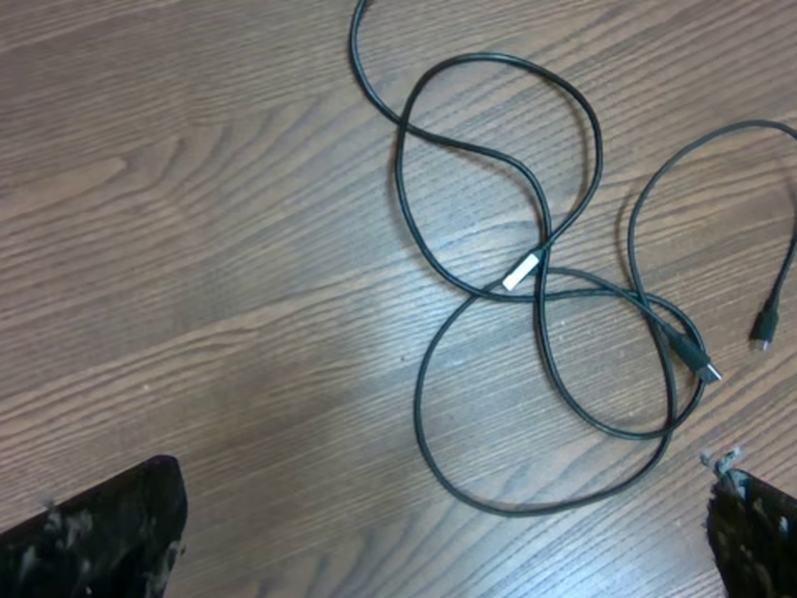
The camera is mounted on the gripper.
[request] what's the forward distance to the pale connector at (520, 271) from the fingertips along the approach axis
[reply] About 26.4 cm.
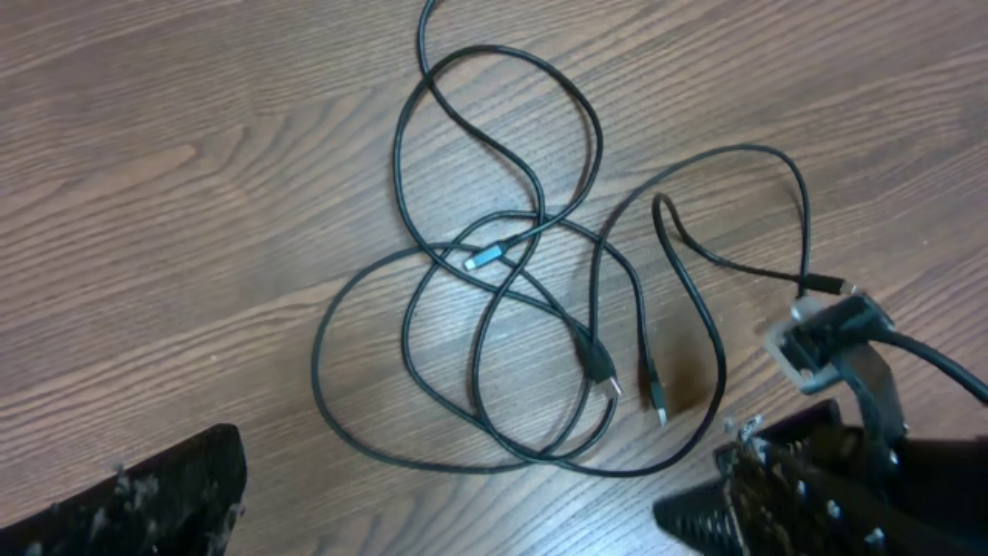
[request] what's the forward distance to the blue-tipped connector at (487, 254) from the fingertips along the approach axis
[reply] About 25.5 cm.
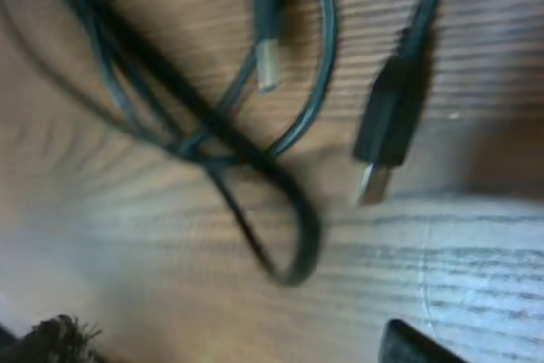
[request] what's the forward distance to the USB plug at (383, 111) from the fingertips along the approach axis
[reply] About 3.0 cm.
